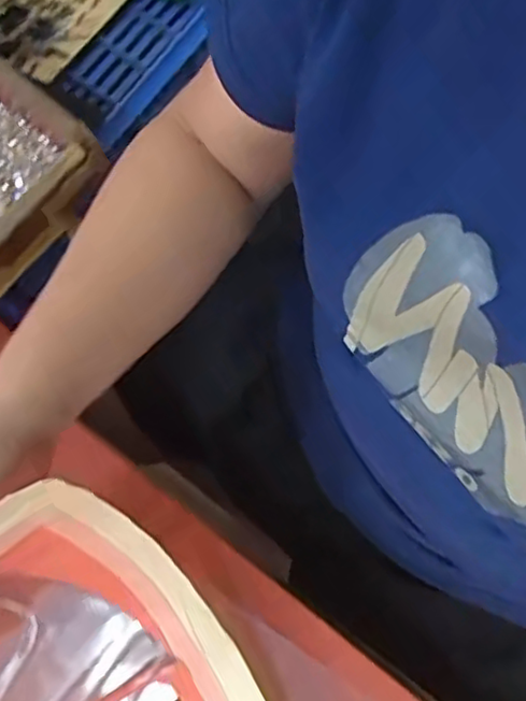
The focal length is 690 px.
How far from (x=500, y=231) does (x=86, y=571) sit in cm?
24.9

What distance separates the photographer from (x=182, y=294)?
1.325ft

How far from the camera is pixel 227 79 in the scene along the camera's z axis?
345 mm

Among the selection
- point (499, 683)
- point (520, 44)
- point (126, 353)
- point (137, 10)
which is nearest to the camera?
point (520, 44)

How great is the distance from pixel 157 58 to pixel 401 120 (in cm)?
62.9

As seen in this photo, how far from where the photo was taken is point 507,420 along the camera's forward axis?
0.284 meters

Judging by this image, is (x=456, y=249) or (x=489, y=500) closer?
(x=456, y=249)

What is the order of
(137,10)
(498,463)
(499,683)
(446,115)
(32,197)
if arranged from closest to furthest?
(446,115)
(498,463)
(32,197)
(499,683)
(137,10)

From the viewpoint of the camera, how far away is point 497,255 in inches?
10.12

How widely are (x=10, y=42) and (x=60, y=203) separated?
48.2cm

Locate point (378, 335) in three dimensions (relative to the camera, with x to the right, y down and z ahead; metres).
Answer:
(0.053, -0.007, 0.315)

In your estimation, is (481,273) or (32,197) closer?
(481,273)

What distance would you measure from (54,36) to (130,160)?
509mm

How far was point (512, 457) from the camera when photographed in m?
0.291

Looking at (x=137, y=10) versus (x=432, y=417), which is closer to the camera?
(x=432, y=417)

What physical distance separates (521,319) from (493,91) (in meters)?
0.082

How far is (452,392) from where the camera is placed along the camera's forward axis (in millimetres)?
300

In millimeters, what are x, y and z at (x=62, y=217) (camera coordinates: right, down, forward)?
(-130, -86, 449)

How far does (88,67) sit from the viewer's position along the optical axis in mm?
805

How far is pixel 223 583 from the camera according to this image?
0.426 m

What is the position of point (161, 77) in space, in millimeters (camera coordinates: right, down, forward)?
(-120, -323, 808)

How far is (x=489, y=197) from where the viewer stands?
0.252 meters

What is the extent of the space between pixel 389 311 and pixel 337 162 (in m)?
0.068
